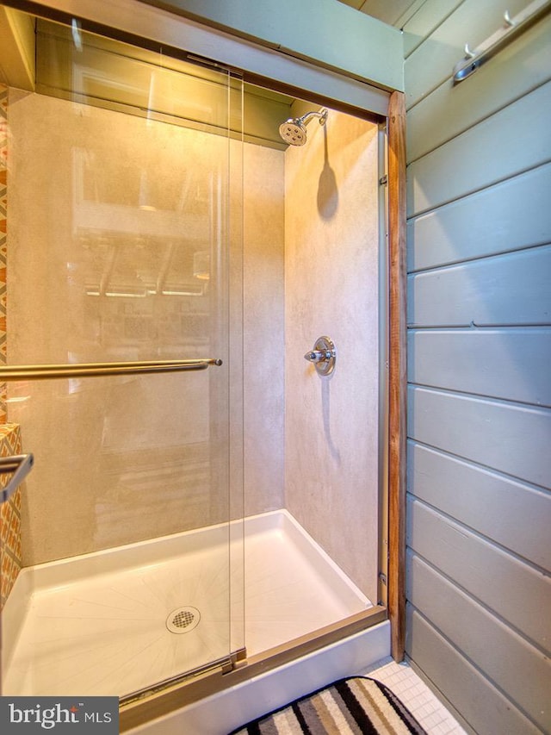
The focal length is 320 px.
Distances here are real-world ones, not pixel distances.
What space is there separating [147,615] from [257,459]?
847mm

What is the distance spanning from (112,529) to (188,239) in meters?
1.46

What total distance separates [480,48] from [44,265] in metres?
1.66

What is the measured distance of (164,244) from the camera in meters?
1.57

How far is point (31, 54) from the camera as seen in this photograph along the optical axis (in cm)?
124

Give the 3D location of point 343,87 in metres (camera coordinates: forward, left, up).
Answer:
(1.04, -0.22, 0.90)

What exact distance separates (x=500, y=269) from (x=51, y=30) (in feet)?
5.73

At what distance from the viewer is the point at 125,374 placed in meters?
1.54

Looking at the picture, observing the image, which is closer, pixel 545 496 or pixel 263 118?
pixel 545 496

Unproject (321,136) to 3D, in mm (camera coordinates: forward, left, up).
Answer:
(1476, -212, 1061)

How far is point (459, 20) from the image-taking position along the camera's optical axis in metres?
0.87

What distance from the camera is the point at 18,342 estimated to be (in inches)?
53.5

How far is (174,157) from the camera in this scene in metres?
1.55

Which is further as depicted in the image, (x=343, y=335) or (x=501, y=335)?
(x=343, y=335)

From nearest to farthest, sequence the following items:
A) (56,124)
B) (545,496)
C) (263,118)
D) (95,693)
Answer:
(545,496) → (95,693) → (56,124) → (263,118)

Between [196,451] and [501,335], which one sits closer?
[501,335]

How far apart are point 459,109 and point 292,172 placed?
1.04 m

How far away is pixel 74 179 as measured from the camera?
140cm

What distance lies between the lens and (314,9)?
96 cm

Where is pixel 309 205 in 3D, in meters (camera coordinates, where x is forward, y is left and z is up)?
(1.61, -0.17, 0.81)

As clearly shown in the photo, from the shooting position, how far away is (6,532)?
3.98 ft

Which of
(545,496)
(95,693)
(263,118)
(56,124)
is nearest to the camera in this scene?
(545,496)

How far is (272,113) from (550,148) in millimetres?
1516
